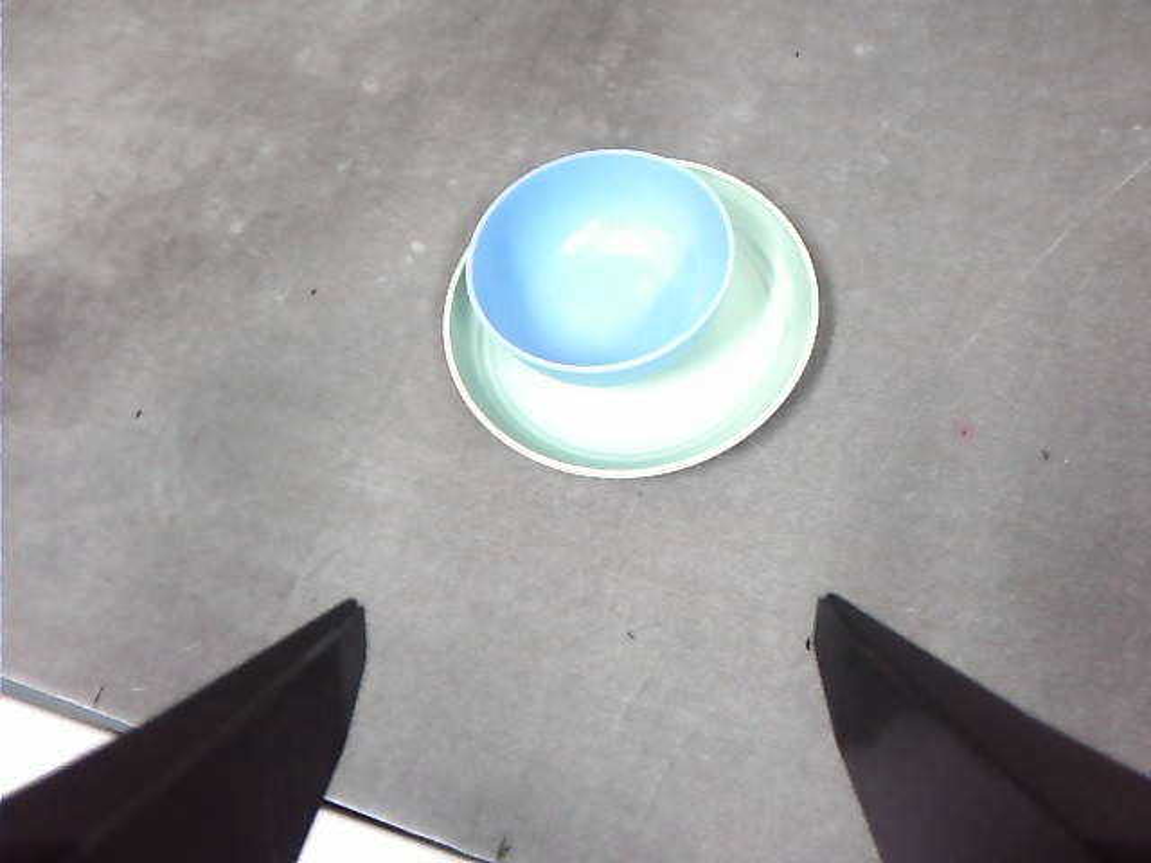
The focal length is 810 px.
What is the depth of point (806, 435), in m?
0.415
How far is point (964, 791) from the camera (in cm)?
8.3
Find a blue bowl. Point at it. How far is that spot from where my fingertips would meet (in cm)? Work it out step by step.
Where the fingertips would meet: pixel (596, 623), depth: about 12.3 cm
Blue bowl: pixel (601, 256), depth: about 47.7 cm
Ahead = object depth - fingertip depth = 47.7 - 12.3 = 35.4 cm
Right of the fingertips: about 0.6 cm
Down from the fingertips: about -13.2 cm
Total distance = sqrt(ahead^2 + right^2 + down^2) = sqrt(35.4^2 + 0.6^2 + (-13.2)^2) = 37.8 cm
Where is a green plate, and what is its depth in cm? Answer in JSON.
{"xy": [666, 421], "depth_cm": 42.3}
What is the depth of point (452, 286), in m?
0.455
